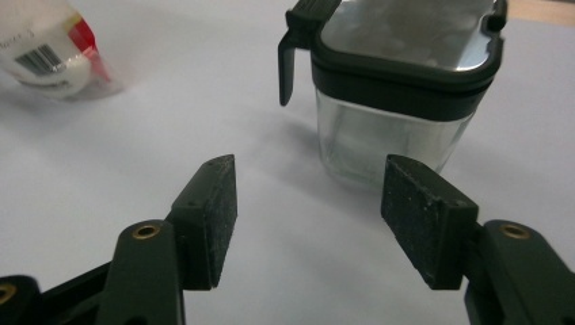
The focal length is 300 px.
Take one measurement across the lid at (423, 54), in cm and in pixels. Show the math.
Physical size ≈ 10.0 cm
Edge pixels: (280, 54), (501, 54)
Apparent size = 501 - 280 = 221 px
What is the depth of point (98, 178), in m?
0.212
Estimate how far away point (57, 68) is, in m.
0.227
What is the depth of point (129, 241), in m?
0.063
